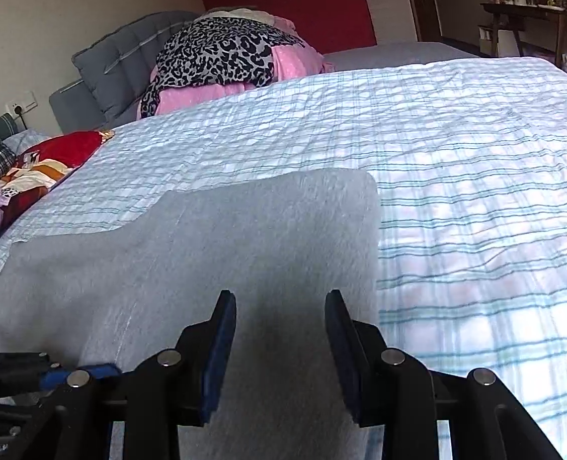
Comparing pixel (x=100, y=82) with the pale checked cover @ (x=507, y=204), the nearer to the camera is the pale checked cover @ (x=507, y=204).
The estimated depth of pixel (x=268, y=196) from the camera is 238 mm.
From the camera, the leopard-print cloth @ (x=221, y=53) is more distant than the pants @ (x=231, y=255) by 809 mm.
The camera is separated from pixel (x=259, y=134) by 561 mm.
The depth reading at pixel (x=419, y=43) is 2066 mm.
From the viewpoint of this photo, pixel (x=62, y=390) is 61 mm away.
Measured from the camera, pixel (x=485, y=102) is 426 mm away.
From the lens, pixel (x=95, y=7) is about 1363 mm away.
